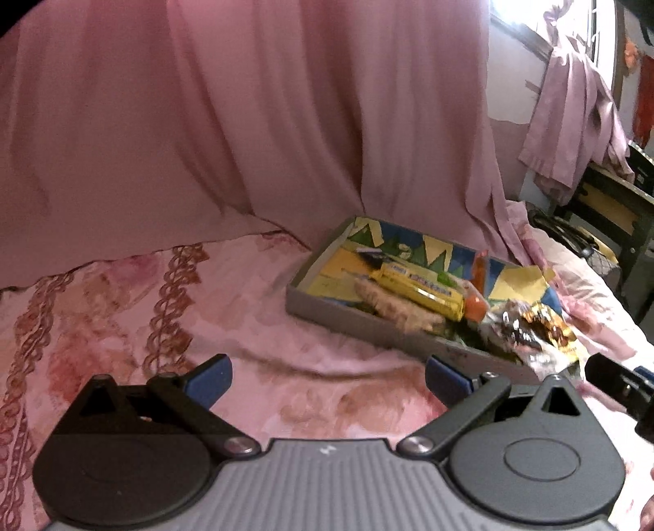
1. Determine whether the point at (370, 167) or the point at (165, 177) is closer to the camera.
the point at (165, 177)
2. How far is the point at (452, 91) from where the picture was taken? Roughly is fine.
around 45 cm
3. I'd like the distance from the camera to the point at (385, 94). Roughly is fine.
around 44 cm
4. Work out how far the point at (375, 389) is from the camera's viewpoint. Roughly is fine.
around 26 cm
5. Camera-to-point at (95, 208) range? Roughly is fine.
around 35 cm
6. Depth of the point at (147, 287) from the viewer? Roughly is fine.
around 30 cm
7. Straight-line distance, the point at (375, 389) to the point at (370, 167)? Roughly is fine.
around 40 cm
